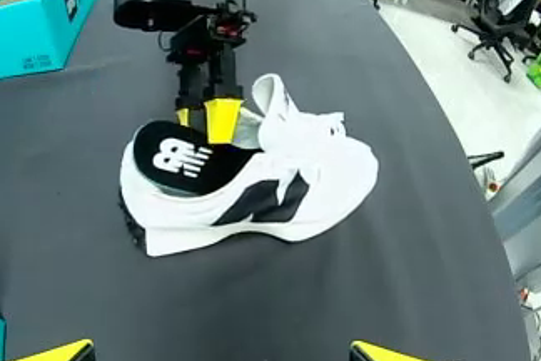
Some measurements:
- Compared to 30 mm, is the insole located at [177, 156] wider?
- Yep
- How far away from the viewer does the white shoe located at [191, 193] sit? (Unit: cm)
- It's about 30.3 cm away.
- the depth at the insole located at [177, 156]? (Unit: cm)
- The insole located at [177, 156] sits about 29.7 cm away.
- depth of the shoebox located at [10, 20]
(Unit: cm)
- I'd estimate 39.7 cm.
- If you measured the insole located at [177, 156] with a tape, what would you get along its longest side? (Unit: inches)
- Estimated 3.8 in.
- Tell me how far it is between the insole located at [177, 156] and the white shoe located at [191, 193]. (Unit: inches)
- About 1.3 in.
